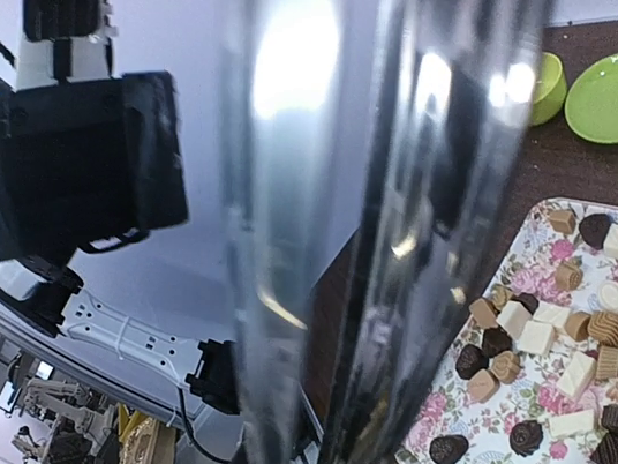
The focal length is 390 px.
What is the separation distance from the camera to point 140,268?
637 mm

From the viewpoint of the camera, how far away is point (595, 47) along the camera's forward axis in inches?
16.03

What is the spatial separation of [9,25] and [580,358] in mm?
849

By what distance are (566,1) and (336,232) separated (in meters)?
0.581

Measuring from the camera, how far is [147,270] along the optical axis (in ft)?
2.107

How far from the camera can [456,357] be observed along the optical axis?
0.347 meters

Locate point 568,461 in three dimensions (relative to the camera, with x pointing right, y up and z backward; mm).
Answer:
(191, -164, -207)

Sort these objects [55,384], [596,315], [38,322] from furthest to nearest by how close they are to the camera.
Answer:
1. [55,384]
2. [38,322]
3. [596,315]

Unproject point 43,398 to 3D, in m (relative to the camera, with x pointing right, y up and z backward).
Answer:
(-0.905, -0.561, -1.034)

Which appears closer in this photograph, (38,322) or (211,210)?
(38,322)

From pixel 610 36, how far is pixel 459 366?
1.629 ft

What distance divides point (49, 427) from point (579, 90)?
4.639m

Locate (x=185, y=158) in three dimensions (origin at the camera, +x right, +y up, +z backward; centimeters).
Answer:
(-20.3, 12.1, -61.5)

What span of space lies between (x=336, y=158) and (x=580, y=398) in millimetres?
533

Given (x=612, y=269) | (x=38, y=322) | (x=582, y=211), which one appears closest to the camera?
(x=612, y=269)

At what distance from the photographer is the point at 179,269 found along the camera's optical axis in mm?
660

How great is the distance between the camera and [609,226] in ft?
0.890

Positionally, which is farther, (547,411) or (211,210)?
(211,210)

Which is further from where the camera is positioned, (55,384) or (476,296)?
(55,384)

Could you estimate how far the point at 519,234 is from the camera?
35.8 centimetres

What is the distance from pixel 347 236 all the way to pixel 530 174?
0.366m

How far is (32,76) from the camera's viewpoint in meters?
0.128

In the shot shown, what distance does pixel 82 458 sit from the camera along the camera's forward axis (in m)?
3.150
